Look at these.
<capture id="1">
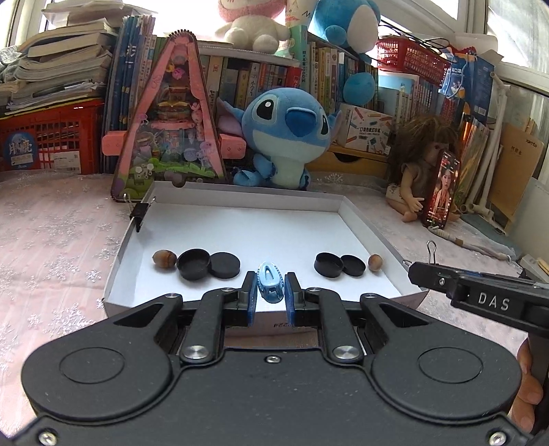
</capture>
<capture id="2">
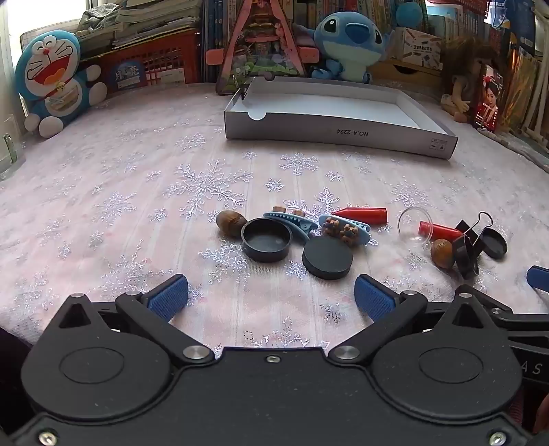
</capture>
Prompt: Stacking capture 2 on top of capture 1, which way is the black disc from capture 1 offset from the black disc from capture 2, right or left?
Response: left

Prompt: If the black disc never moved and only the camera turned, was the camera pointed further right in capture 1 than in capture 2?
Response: yes

